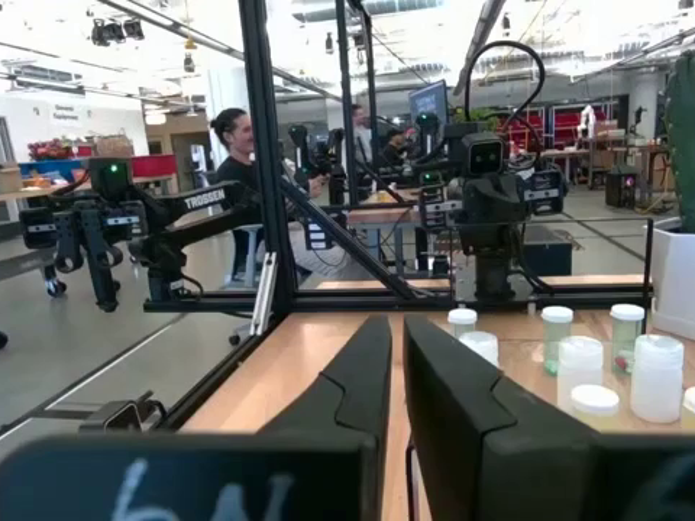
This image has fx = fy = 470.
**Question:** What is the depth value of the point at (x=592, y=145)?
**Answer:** 510.4 cm

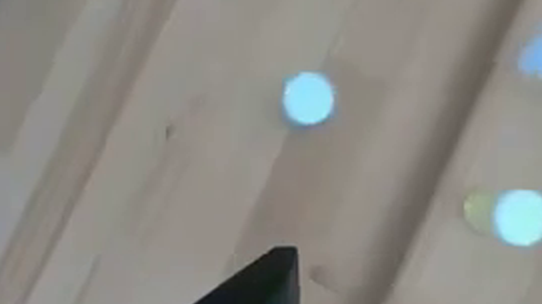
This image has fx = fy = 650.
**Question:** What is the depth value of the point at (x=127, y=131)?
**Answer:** 39.7 cm

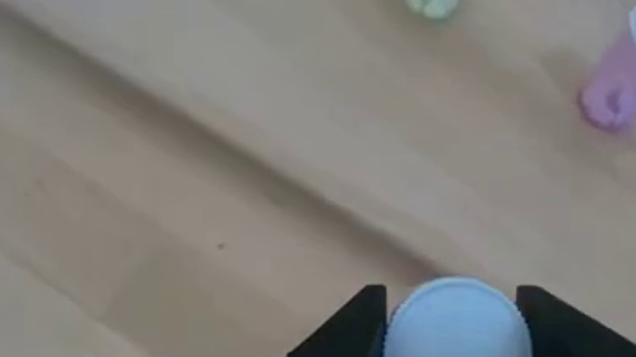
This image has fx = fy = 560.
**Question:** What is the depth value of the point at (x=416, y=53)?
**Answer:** 22.2 cm

